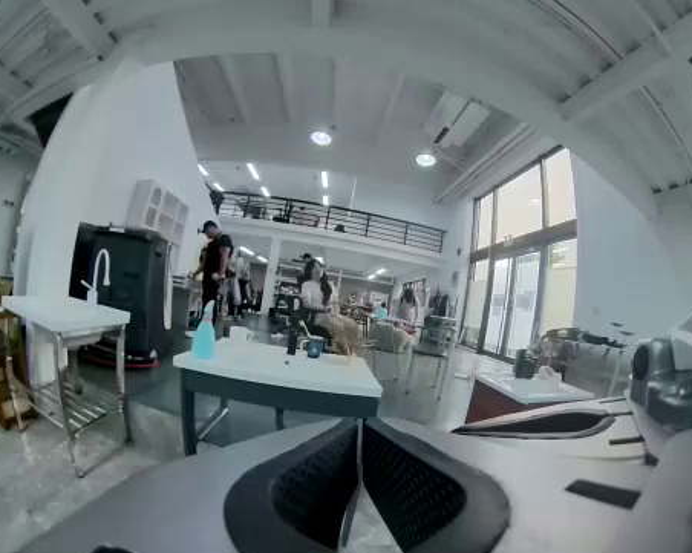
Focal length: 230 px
From the camera's viewpoint, the farther of point (204, 150) and point (192, 229) is point (204, 150).
The depth at point (472, 141) is 510 cm.
When point (299, 155) and point (218, 423) are compared by camera distance, the farther is point (299, 155).
From where the picture was taken, point (313, 204) is about 693 cm away.
